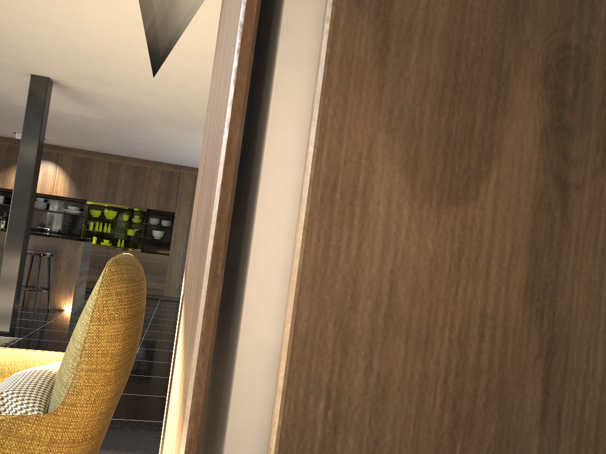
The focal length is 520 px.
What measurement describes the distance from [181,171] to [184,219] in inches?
37.5

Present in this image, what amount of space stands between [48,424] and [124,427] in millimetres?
2018

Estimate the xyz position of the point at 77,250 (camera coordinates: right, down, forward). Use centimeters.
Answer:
(-317, 23, 739)

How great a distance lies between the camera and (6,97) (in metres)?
6.66

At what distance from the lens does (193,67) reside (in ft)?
15.1

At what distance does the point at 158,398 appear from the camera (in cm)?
386

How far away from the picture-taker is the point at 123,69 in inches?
193

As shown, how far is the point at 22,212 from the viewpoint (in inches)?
213

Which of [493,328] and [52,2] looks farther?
[52,2]

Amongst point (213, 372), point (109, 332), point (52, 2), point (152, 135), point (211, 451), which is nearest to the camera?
point (211, 451)

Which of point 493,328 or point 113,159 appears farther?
point 113,159

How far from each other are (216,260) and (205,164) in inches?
23.3

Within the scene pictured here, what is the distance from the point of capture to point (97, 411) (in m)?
1.43

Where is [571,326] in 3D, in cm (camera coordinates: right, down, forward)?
(22, 8, 43)

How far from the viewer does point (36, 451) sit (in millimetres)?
1335

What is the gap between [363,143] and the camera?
39 cm

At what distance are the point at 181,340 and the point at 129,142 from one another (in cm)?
849

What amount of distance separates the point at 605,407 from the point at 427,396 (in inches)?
6.3

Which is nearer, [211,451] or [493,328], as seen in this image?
[493,328]

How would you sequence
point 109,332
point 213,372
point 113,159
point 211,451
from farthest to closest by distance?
1. point 113,159
2. point 109,332
3. point 213,372
4. point 211,451

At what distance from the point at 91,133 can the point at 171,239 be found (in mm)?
3432

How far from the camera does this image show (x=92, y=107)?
6570mm

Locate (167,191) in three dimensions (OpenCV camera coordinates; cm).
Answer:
(-270, -85, 1047)
